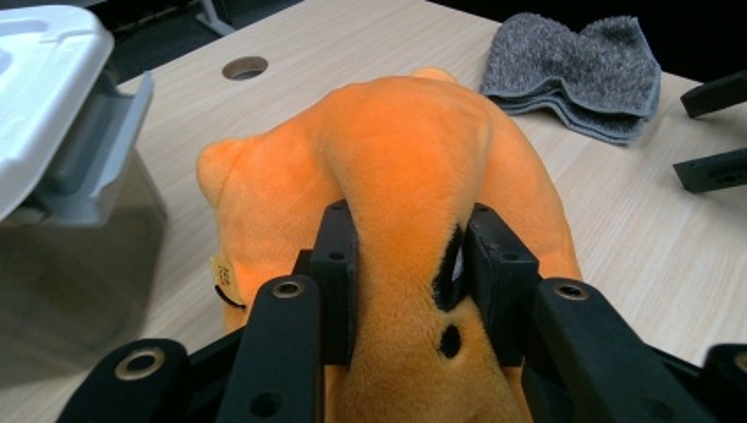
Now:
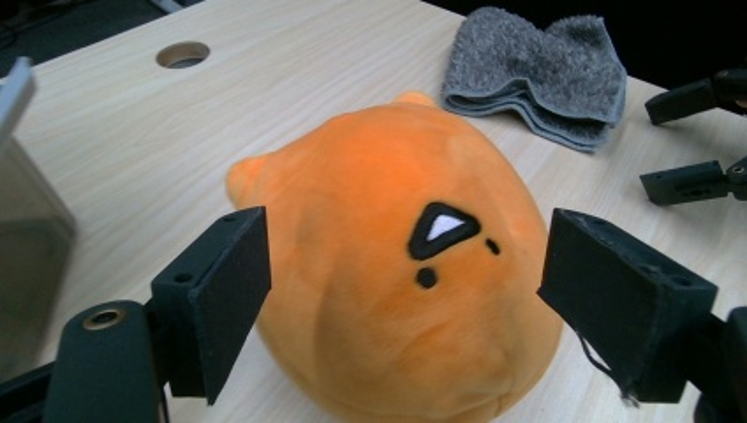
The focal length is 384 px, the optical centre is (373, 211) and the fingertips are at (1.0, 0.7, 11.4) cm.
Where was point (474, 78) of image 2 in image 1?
[510, 79]
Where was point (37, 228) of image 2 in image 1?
[140, 213]
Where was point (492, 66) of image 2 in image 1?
[527, 67]
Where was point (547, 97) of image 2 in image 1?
[580, 95]
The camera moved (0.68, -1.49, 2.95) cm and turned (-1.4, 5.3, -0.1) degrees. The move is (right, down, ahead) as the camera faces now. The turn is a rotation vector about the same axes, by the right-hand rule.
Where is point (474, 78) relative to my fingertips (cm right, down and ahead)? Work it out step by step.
Same point in image 1: (510, 79)
Lens distortion: small
Without the rotation = (510, 79) rotated by (1.4, -5.3, 0.1) degrees = (472, 72)
Shift in y = 72 - 78 = -6 px, too small to triangulate
Depth by eye ≈ 31.3 cm
Right of the camera = (x - centre x) * depth / focal length = (474 - 373) * 31.3 / 384 = 8.2 cm
Down from the camera = (y - centre y) * depth / focal length = (78 - 211) * 31.3 / 384 = -10.8 cm
From the fingertips = (right, down, depth) - fingertips = (8.2, -10.8, 31.3) - (1.0, 0.7, 11.4) = (7.2, -11.5, 19.9) cm
Between the fingers? no
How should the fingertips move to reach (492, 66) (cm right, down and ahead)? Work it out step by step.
Same point in image 1: (527, 67)
Lens distortion: small
Without the rotation = (527, 67) rotated by (1.4, -5.3, 0.1) degrees = (489, 61)
Shift in y = 61 - 66 = -5 px, too small to triangulate
Depth by eye ≈ 32.0 cm
Right of the camera = (x - centre x) * depth / focal length = (492 - 373) * 32.0 / 384 = 9.9 cm
Down from the camera = (y - centre y) * depth / focal length = (66 - 211) * 32.0 / 384 = -12.1 cm
From the fingertips = (right, down, depth) - fingertips = (9.9, -12.1, 32.0) - (1.0, 0.7, 11.4) = (8.9, -12.8, 20.6) cm
Between the fingers? no
